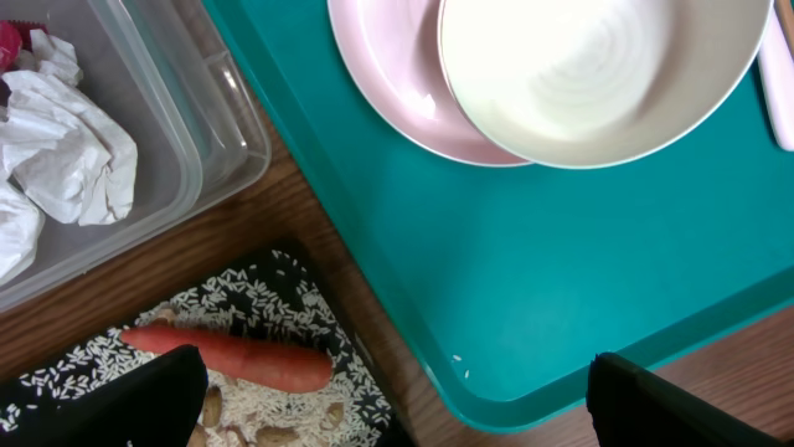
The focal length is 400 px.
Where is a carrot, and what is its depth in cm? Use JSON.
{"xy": [290, 368], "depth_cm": 24.6}
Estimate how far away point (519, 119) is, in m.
0.233
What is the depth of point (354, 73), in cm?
21.7
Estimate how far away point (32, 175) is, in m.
0.209
